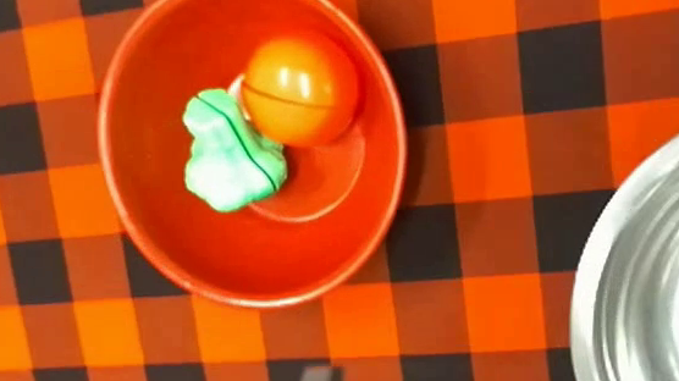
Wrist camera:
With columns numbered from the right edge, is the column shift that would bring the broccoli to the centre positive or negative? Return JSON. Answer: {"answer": "negative"}
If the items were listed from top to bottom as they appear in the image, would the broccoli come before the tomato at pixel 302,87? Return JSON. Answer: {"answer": "no"}
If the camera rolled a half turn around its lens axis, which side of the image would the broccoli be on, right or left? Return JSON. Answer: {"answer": "right"}
